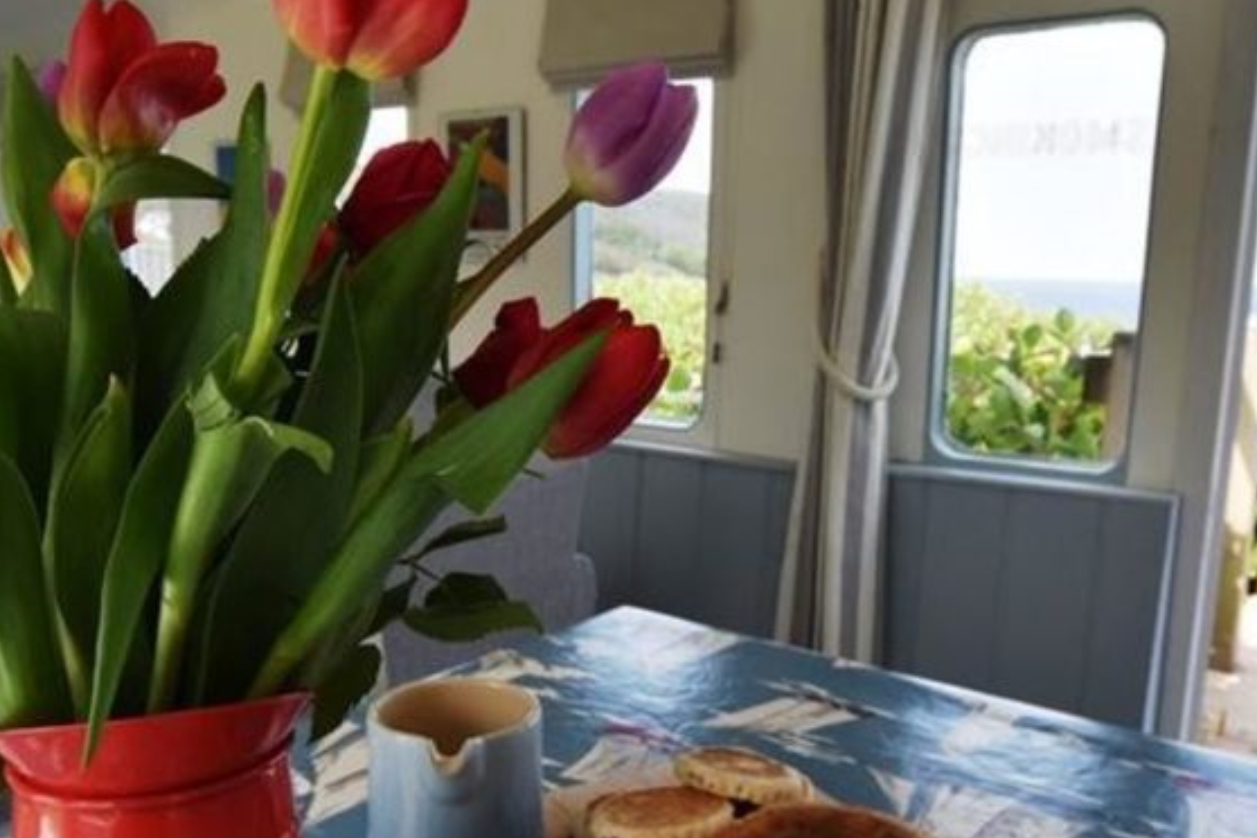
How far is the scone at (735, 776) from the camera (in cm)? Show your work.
Endpoints: (677, 755), (813, 800)
Physical size ≈ 11.0 cm
Apparent size = √((813 - 677)² + (800 - 755)²) = 143 px
Focal length ≈ 1120 px
Distance from the camera = focal length × physical size / apparent size = 1120 × 11.0 / 143 = 86.2 cm
